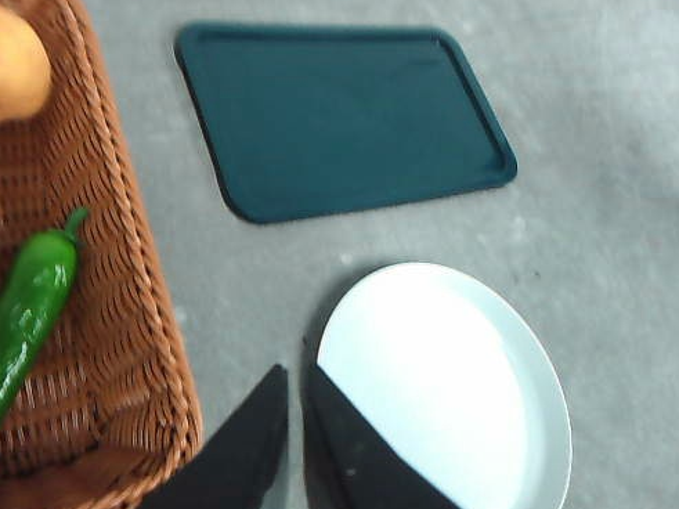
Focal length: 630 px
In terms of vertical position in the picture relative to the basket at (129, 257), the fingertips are further down.
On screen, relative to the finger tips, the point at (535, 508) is lower.
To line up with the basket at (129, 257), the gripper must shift left.
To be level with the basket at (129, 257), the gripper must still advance 176 mm.
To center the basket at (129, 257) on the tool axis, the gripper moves 82 mm left and 48 mm down.
